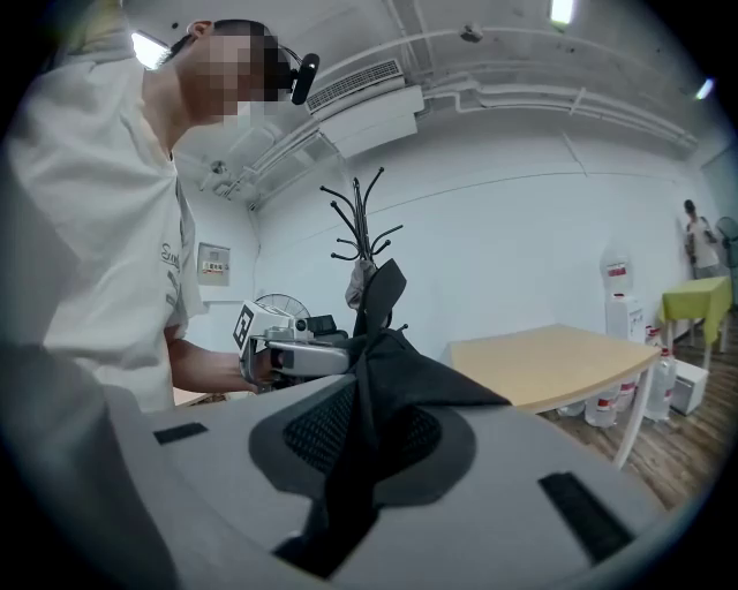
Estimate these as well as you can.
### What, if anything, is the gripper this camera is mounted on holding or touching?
It's not clear from this view whether the camera's own gripper is holding or touching anything.

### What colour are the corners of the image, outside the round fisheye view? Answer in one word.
Black

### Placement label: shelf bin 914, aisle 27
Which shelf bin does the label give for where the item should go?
Shelf bin 914

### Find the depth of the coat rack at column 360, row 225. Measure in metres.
Roughly 0.70 m

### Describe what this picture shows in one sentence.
A fisheye view of a white-walled room shows a person in a white shirt with a head-mounted device, beside a grey surface with black fabric on it, with a coat rack, a wooden-topped table and water bottles behind.

